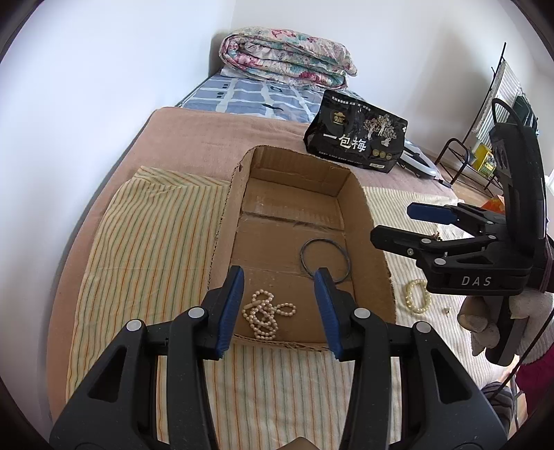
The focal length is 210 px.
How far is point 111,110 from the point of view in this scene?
25.5cm

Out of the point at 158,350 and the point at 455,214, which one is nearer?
the point at 158,350

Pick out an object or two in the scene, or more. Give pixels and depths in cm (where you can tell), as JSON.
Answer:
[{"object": "heaped pearl necklace", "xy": [264, 317]}, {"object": "striped cloth", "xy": [149, 242], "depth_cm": 22.4}]

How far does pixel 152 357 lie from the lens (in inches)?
2.36

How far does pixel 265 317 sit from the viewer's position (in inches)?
7.67

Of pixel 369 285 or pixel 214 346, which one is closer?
pixel 214 346

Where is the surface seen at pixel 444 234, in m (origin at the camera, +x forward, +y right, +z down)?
(0.377, 0.381, 0.037)

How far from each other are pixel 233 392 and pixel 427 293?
1.009 ft

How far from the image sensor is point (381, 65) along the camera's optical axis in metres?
1.24

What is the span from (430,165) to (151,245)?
816 millimetres

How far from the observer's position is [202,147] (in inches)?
15.16

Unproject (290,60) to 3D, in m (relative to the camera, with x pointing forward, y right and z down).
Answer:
(0.885, 0.067, -0.816)

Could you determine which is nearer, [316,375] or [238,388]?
[238,388]

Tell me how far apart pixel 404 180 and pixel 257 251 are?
0.46 metres

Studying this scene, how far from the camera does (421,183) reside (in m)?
0.52

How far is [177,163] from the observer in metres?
0.34

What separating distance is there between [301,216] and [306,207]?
22 millimetres

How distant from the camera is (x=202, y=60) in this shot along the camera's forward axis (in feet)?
2.31
